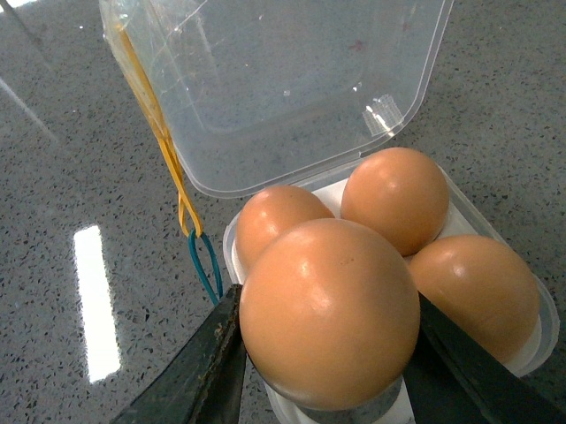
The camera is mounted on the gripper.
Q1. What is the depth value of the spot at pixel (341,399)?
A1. 7.0cm

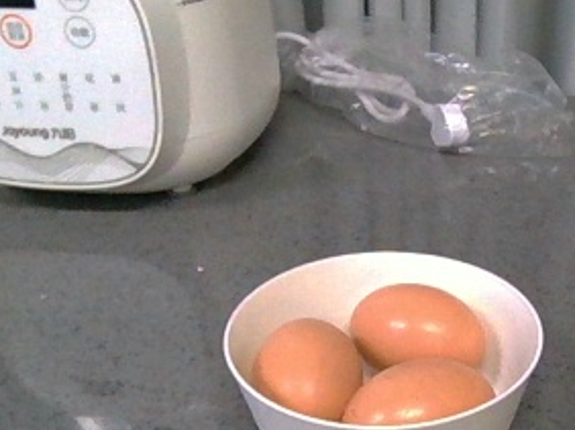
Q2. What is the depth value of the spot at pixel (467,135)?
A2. 58.3cm

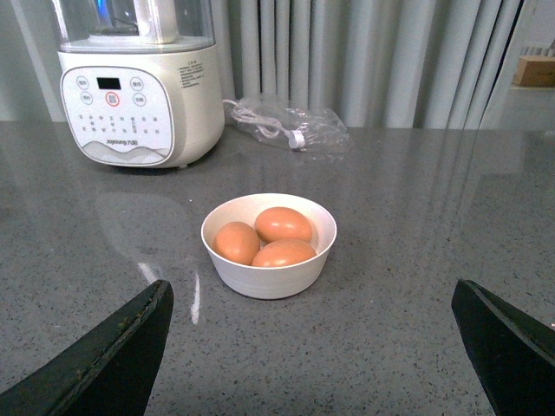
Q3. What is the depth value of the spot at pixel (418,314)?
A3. 27.4cm

